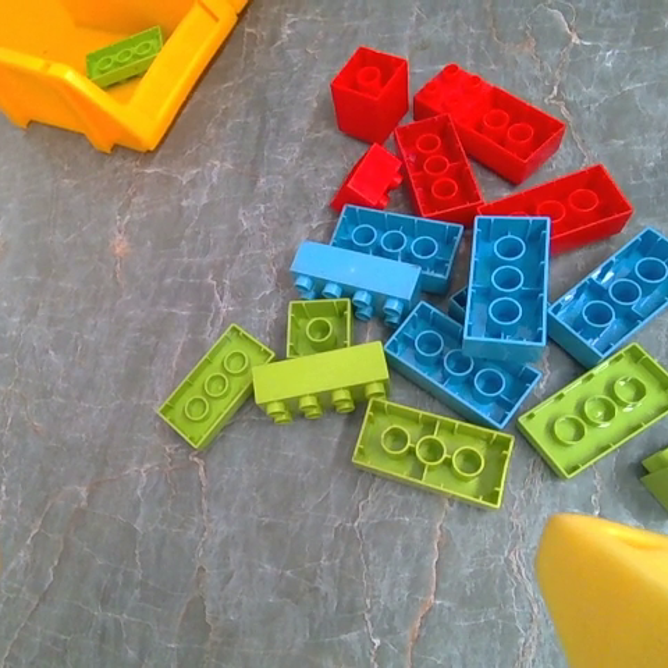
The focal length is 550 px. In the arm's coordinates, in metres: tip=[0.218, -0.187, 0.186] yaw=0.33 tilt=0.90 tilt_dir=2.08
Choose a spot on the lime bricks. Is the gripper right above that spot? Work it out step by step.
Lime bricks: pixel (320, 379)
Going straight down, the gripper lands at: (357, 564)
Error right in the image ≈ -0.008 m
Error up in the image ≈ 0.080 m
Image right, in the arm's axes = (cos(yaw), sin(yaw)) = (cos(0.33), sin(0.33)) = (0.946, 0.324)
Image up, in the arm's axes = (-sin(yaw), cos(yaw)) = (-0.324, 0.946)
Move = error right × image right + error up × image up = -0.008 × (0.946, 0.324) + 0.080 × (-0.324, 0.946) = (-0.033, 0.073) m
Goal = tip + move = (0.218, -0.187) + (-0.033, 0.073) = (0.185, -0.114) m
Length of the move = √((-0.033)² + 0.073²) = 0.080 m
Lined up (within 0.02 m)? 0.080 ≥ 0.02, so no
